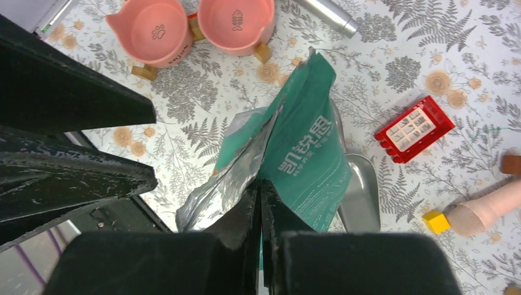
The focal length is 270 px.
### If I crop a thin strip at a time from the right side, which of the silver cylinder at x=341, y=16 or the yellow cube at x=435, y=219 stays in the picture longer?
the silver cylinder

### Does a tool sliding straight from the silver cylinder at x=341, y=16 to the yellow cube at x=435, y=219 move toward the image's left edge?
no

